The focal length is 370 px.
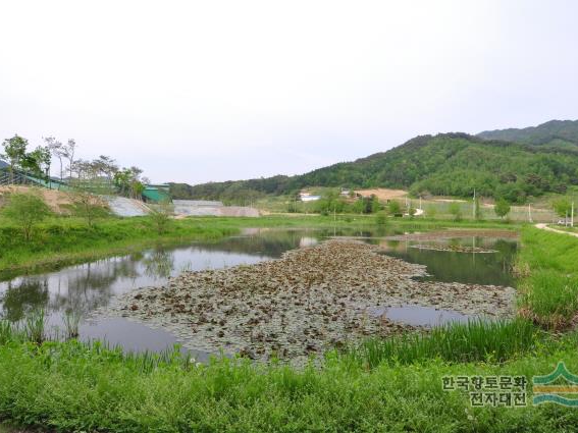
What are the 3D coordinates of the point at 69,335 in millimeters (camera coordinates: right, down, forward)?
(-5938, 3237, 10068)

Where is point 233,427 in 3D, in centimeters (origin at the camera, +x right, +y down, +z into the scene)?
(-63, 243, 428)

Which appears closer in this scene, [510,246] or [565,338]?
[565,338]

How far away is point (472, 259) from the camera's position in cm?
2656

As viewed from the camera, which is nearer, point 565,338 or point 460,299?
point 565,338

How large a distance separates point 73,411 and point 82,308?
9.91m

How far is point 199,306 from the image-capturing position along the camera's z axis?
43.0ft

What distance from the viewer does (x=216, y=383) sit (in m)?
4.99

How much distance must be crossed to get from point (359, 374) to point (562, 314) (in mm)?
8372

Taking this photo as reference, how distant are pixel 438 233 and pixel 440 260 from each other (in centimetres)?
2882

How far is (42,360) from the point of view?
6079 mm

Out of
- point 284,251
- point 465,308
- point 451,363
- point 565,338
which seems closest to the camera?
point 451,363

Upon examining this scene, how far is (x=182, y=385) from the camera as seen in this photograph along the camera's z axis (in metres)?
4.89

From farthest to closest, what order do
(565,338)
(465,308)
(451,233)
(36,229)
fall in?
(451,233) > (36,229) > (465,308) > (565,338)

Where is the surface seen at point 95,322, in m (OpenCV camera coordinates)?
(-6.03, 3.31, 11.58)

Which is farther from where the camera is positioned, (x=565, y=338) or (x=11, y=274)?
(x=11, y=274)

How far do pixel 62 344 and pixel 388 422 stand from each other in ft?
19.5

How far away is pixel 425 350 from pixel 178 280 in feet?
43.3

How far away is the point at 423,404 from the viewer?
14.8ft

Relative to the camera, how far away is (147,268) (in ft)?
72.1

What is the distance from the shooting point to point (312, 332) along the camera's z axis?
1030 centimetres

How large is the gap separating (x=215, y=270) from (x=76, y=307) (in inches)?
321

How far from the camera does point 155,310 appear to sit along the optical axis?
12718 millimetres
